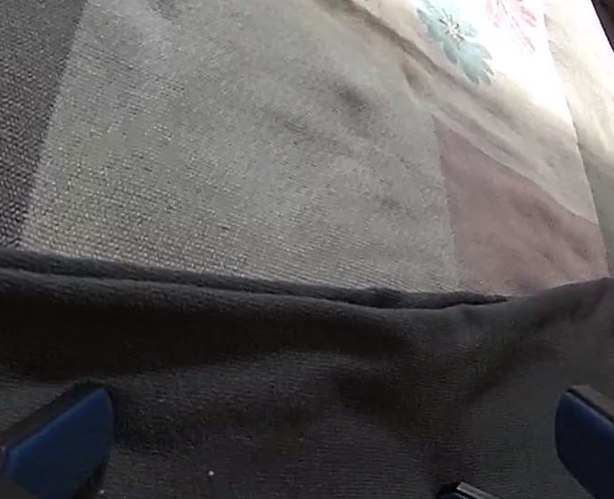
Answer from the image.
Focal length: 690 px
Input: At what distance from the camera does pixel <215, 81> appear in mm? Answer in a sentence.
Output: The scene depth at pixel <215, 81> is 213mm.
Input: Give the depth of pixel <59, 308> relative to the camera. (in mm) Answer in a sentence.
Output: The depth of pixel <59, 308> is 143mm.
Input: Check if pixel <317, 190> is closer to camera than pixel <416, 103>. (Y/N)
Output: Y
